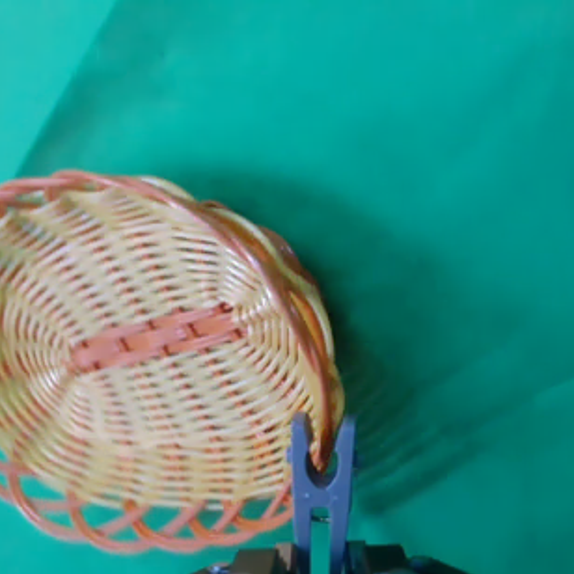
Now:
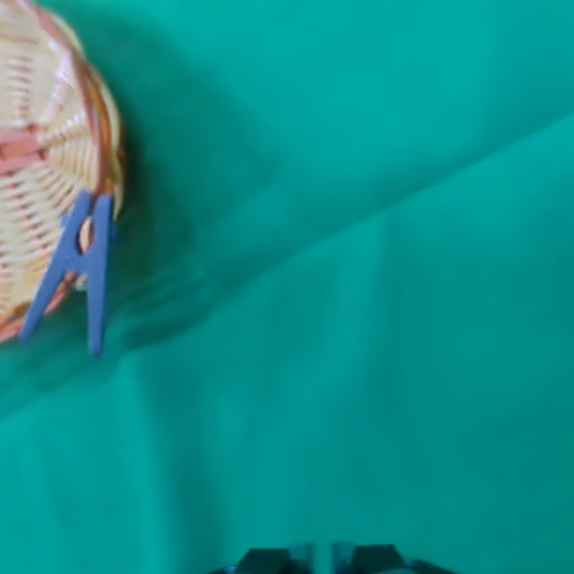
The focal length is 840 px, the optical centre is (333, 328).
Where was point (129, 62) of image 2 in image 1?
[315, 221]
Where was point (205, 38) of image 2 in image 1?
[402, 190]
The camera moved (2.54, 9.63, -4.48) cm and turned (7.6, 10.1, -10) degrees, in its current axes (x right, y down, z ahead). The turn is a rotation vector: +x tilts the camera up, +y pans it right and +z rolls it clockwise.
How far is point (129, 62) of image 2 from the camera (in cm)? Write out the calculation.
Match in image 1: (315, 221)
Lens distortion: small
With the camera's turn undone = (315, 221) rotated by (-7.6, -10.1, 10) degrees = (176, 317)
Shift in y = 317 - 62 = 255 px
Pixels from centre = 317 - 328 = -11 px
Depth = (focal length × move down - pixels from centre × move ahead) / shift = (840 × 9.63 - (-11) × (-4.48)) / 255 = (8089.2 - 49.28) / 255 = 8039.92 / 255 = 31.5 cm
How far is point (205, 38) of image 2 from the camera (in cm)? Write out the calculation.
Match in image 1: (402, 190)
Lens distortion: small
With the camera's turn undone = (402, 190) rotated by (-7.6, -10.1, 10) degrees = (267, 303)
Shift in y = 303 - 38 = 265 px
Pixels from centre = 303 - 328 = -25 px
Depth = (focal length × move down - pixels from centre × move ahead) / shift = (840 × 9.63 - (-25) × (-4.48)) / 265 = (8089.2 - 112) / 265 = 7977.2 / 265 = 30.1 cm
